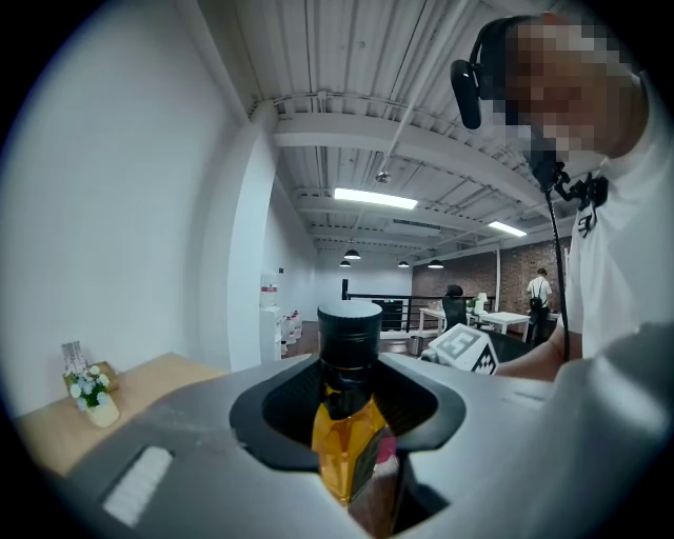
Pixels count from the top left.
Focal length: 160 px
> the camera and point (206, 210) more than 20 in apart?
Yes
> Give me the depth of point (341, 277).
457.5 cm
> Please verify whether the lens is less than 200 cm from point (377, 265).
No
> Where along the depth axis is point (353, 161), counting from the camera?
204.0 cm
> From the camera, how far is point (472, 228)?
323.3 cm
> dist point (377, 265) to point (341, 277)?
111.9 cm
